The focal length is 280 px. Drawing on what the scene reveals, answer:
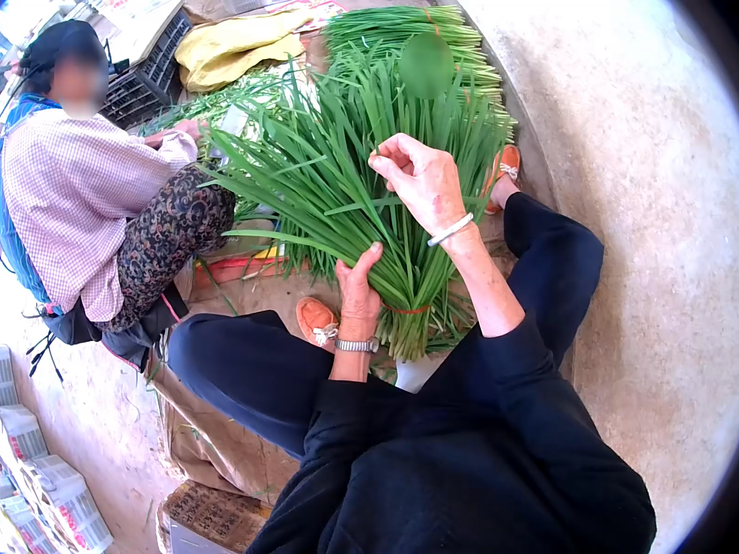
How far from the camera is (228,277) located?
73.5cm

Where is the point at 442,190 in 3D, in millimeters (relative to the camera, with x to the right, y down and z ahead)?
(74, -85, 265)

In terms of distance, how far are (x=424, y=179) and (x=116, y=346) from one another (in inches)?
31.87

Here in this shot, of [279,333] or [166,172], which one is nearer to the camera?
[279,333]

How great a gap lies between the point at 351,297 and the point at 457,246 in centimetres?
17.5

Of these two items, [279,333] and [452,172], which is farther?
[279,333]

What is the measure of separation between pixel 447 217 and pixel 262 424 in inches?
13.51

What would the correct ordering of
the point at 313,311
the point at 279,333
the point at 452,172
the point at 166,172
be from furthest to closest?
the point at 313,311 → the point at 166,172 → the point at 279,333 → the point at 452,172

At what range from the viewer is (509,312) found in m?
0.28

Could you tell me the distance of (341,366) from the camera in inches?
15.20

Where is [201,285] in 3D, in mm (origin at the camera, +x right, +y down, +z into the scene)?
(-495, 25, 732)

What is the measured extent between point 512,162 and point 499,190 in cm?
14.8

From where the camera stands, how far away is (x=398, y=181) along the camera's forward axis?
284mm

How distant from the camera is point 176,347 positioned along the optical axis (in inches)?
11.21

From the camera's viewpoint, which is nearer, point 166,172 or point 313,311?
point 166,172

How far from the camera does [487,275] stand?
278 millimetres

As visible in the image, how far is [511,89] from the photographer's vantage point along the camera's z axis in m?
0.66

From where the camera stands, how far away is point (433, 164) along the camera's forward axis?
10.36 inches

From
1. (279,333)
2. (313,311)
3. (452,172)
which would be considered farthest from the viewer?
(313,311)

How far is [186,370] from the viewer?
0.29m

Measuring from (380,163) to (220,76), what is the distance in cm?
87.5

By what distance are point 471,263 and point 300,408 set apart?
11.35 inches

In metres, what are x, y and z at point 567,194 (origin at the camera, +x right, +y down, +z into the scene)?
(0.510, -0.205, 0.566)
